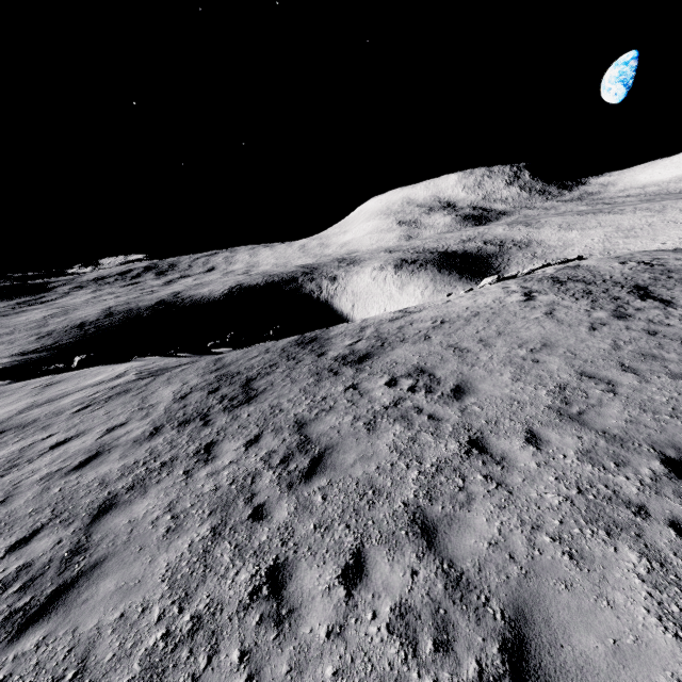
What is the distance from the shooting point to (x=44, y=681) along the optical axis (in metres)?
3.69

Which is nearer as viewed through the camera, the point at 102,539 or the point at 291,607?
the point at 291,607

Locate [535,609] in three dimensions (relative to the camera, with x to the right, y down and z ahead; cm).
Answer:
(208, 287, 365)

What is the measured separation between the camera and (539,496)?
5.09m

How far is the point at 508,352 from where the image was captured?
415 inches

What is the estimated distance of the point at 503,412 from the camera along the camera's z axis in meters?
7.37

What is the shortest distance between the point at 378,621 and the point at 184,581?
2680 mm

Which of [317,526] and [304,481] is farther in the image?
[304,481]

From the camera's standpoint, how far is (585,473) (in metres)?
5.37

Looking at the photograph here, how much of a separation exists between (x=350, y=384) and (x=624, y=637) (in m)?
7.41

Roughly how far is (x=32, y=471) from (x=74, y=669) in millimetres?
6167

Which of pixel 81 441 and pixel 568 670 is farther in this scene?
pixel 81 441

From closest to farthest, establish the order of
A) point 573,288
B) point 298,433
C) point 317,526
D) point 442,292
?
point 317,526 → point 298,433 → point 573,288 → point 442,292

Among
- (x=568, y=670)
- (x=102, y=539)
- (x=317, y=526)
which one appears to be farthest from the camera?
(x=102, y=539)

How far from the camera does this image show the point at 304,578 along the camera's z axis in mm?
4402

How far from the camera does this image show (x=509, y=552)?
4.31 metres

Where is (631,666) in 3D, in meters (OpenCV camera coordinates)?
(2.62, 2.93, 3.07)

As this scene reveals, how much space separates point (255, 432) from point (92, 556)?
11.9ft

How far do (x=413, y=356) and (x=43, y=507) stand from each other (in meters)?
9.96

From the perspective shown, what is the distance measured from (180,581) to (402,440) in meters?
4.33

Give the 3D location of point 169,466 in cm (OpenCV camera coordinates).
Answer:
(-370, 271, 738)

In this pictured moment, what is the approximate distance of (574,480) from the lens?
5.27 metres

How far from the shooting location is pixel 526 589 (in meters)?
3.85
